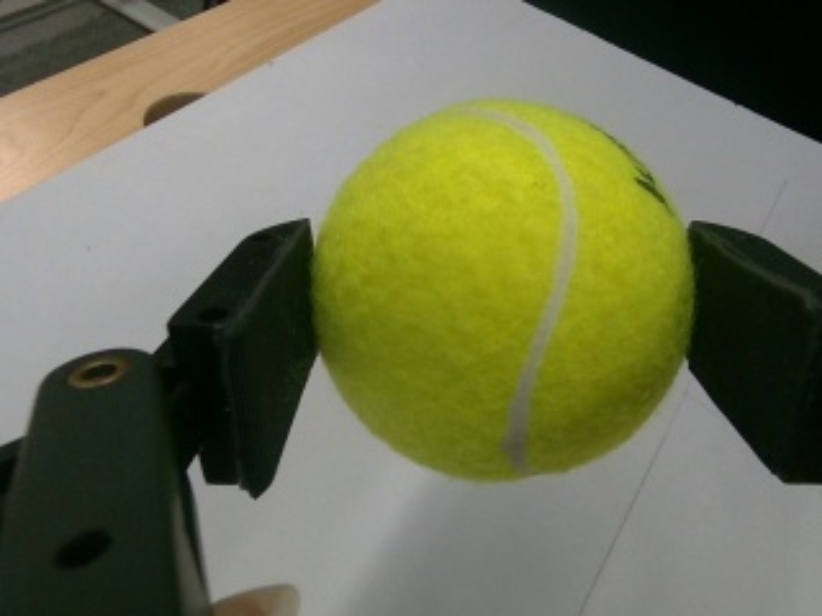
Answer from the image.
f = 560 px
(1) Could a parallel gripper set to 1 in close around the tennis ball?
Solution: no
